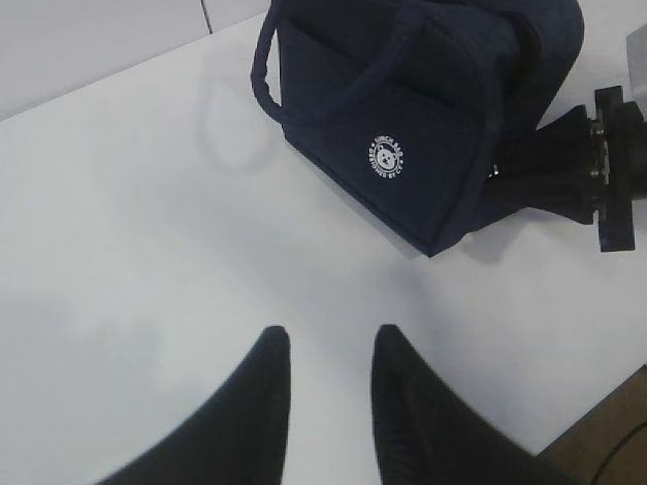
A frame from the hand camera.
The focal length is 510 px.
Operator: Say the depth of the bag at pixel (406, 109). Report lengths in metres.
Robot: About 0.332 meters
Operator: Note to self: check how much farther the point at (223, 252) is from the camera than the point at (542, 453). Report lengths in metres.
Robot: About 0.103 meters
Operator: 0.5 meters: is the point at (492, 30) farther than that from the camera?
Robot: No
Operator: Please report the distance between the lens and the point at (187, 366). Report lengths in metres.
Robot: About 0.373 meters
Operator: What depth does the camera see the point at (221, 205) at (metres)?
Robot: About 0.460 meters
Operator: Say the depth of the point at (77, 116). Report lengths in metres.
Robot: About 0.545 meters
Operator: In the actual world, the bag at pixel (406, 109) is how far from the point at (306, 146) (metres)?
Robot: About 0.145 meters
